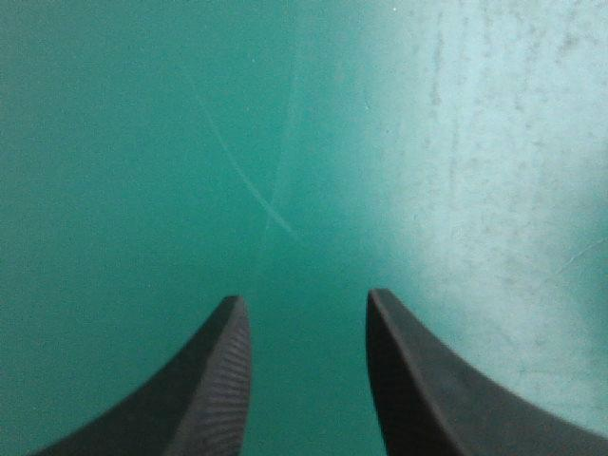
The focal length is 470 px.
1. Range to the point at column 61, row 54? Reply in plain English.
The z-distance from the camera to the point at column 61, row 54 is 25.4 cm.
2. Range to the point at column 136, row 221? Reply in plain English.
The z-distance from the camera to the point at column 136, row 221 is 23.8 cm.
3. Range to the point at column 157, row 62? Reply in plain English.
The z-distance from the camera to the point at column 157, row 62 is 24.4 cm.
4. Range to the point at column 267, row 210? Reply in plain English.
The z-distance from the camera to the point at column 267, row 210 is 22.8 cm.
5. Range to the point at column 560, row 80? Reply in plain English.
The z-distance from the camera to the point at column 560, row 80 is 21.2 cm.
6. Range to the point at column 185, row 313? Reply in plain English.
The z-distance from the camera to the point at column 185, row 313 is 22.9 cm.
